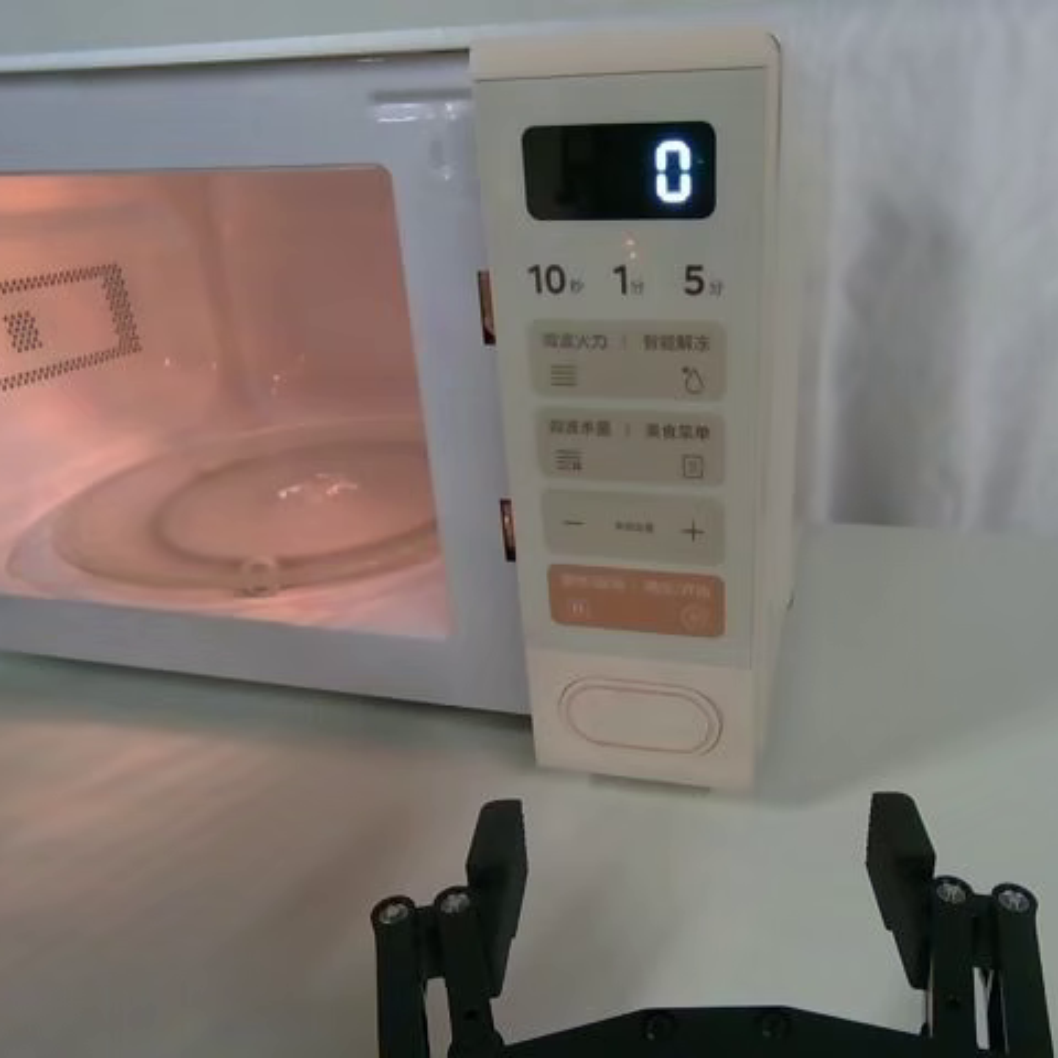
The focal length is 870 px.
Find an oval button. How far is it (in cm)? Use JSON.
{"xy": [624, 715], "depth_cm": 30.7}
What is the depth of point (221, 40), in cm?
71.5
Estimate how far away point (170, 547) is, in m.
0.42
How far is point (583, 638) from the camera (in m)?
0.30
